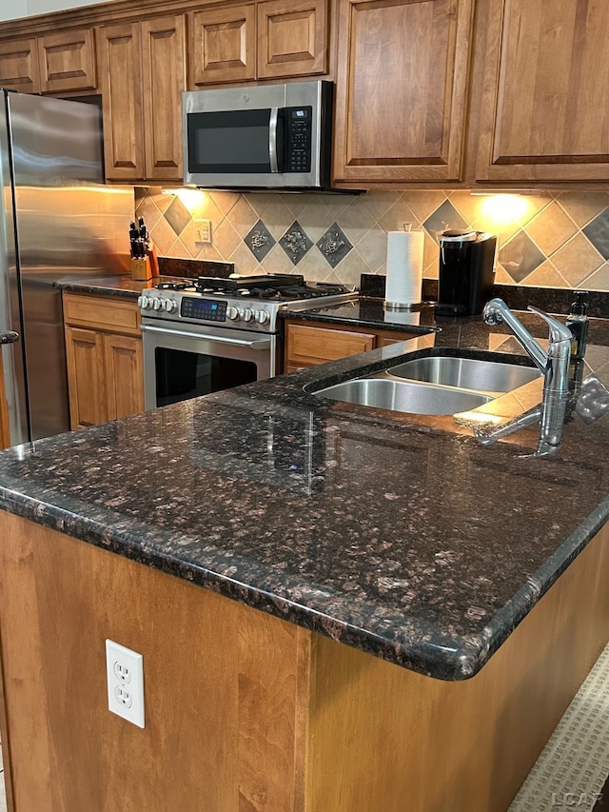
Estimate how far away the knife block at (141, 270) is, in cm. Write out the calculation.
Edges: (141, 257), (141, 281)
True size ≈ 12.4 cm
Apparent size = 281 − 257 = 24 px
Focal length ≈ 750 px
Depth = focal length × true size ÷ apparent size = 750 × 12.4 ÷ 24 = 387.5 cm
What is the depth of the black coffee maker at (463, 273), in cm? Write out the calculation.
Edges: (467, 231), (467, 316)
True size ≈ 34.2 cm
Apparent size = 316 − 231 = 85 px
Depth = focal length × true size ÷ apparent size = 750 × 34.2 ÷ 85 = 301.8 cm
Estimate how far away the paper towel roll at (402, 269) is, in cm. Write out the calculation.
Edges: (406, 230), (403, 308)
True size ≈ 32.2 cm
Apparent size = √((406 − 403)² + (308 − 230)²) = 78 px
Depth = focal length × true size ÷ apparent size = 750 × 32.2 ÷ 78 = 309.6 cm
